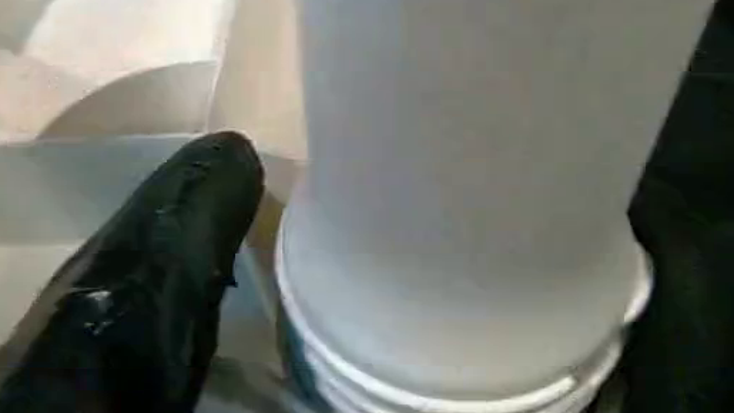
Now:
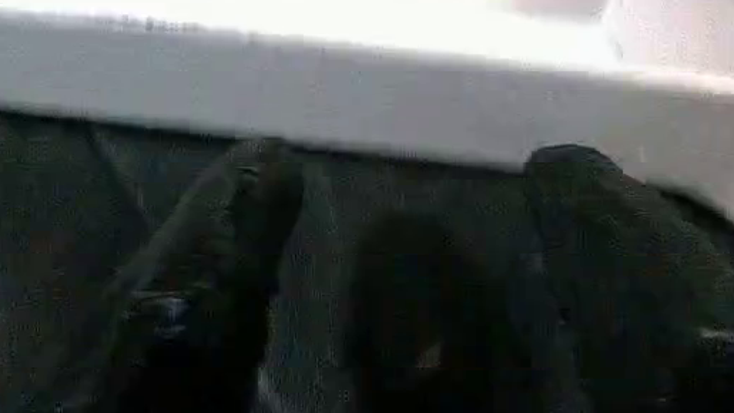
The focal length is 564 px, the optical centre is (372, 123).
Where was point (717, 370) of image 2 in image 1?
on the gripper
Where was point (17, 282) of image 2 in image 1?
out of view
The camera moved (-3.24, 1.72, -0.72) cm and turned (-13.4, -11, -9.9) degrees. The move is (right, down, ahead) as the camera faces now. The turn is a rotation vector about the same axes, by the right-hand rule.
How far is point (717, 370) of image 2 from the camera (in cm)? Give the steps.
Same point in image 1: it moves with the camera, so can't triangulate
Depth ≈ 5.9 cm
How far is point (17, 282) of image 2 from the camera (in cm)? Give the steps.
Same point in image 1: out of view, so can't triangulate
Depth ≈ 13.3 cm
